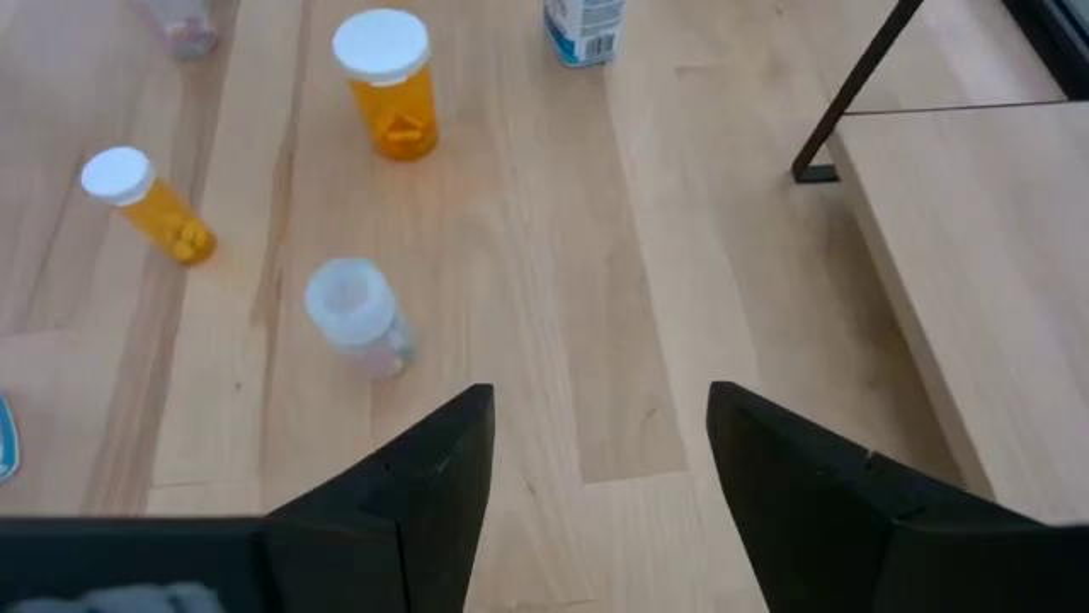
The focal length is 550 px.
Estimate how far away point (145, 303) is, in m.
0.27
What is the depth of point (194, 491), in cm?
23.5
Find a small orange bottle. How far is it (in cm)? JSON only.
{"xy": [119, 179], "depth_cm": 22.8}
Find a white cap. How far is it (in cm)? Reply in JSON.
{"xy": [380, 41], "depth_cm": 26.2}
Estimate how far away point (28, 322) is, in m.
0.26
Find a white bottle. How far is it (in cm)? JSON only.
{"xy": [353, 309], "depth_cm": 21.0}
